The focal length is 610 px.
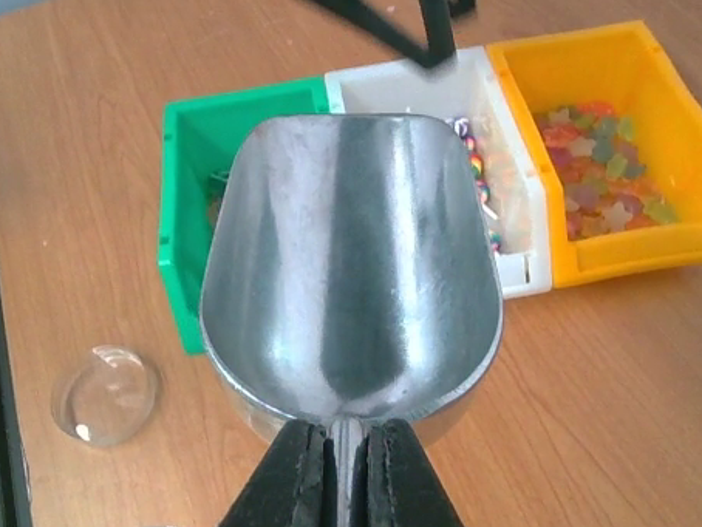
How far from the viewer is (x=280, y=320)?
0.118m

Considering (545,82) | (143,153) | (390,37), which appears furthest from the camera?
(143,153)

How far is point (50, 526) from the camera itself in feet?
1.226

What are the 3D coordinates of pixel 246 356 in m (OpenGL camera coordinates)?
(-0.019, -0.017, -0.112)

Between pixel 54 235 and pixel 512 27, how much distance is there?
45.0cm

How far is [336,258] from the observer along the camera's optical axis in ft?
0.420

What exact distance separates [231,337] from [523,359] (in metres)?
0.321

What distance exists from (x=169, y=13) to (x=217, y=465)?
1.558 ft

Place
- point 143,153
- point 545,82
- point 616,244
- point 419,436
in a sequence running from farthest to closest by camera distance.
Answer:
point 143,153, point 545,82, point 616,244, point 419,436

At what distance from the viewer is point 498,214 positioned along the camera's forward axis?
1.443 ft

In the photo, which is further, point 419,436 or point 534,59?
point 534,59

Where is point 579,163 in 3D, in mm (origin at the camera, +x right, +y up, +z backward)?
(176, 78, -466)

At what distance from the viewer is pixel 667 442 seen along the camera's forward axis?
366 mm

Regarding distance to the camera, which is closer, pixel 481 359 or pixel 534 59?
pixel 481 359

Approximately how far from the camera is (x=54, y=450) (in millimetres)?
398

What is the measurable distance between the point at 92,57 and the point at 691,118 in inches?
21.32

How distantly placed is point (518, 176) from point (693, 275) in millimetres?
146

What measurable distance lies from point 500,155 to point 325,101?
0.424ft

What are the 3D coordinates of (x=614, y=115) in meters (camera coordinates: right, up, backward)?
(0.209, 0.118, -0.477)

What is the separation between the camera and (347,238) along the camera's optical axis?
0.429ft

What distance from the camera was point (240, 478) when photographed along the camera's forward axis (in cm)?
37.9

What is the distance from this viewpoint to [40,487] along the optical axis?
0.386m

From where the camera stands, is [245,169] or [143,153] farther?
[143,153]
